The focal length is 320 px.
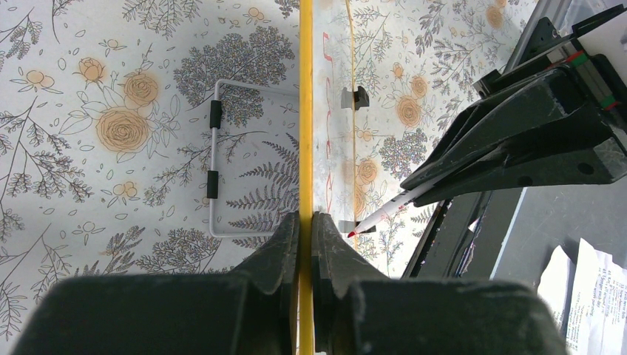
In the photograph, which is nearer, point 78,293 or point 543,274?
point 78,293

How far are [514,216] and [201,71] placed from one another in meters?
0.488

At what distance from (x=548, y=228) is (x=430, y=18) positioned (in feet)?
1.295

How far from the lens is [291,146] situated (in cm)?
34.1

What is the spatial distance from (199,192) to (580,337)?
25.50 inches

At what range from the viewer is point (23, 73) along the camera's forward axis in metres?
0.248

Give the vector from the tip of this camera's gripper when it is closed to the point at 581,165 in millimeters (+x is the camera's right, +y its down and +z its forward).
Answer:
(134, -26, 6)

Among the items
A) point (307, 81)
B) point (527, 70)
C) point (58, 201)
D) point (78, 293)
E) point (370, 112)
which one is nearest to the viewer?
point (78, 293)

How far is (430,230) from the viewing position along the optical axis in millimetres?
418

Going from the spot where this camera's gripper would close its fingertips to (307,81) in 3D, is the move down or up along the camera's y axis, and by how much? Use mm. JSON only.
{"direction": "up", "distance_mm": 62}

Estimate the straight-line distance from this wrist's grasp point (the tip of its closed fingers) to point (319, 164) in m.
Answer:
0.028

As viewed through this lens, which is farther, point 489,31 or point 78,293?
point 489,31

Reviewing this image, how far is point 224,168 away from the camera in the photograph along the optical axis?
0.309 metres

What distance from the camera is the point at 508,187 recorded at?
193 millimetres

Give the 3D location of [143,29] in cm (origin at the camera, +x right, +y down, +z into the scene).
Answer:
(-15.7, -13.8, 28.6)

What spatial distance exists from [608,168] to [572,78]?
0.148 ft

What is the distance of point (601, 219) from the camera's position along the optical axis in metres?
0.606

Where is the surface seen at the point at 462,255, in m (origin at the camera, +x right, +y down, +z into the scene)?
(0.204, 0.103, 0.437)

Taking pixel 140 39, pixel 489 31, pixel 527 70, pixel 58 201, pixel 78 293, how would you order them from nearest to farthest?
pixel 78 293 < pixel 527 70 < pixel 58 201 < pixel 140 39 < pixel 489 31

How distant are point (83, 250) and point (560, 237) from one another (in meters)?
0.675

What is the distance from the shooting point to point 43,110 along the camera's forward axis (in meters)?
0.251

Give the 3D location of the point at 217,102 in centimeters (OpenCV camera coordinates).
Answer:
(-9.5, -7.6, 30.6)

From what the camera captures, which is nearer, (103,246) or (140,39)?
(103,246)

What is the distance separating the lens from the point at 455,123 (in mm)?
242

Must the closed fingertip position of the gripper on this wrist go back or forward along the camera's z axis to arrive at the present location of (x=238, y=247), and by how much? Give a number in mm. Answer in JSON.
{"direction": "forward", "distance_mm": 160}

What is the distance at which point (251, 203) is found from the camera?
0.317 m

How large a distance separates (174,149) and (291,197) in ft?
0.405
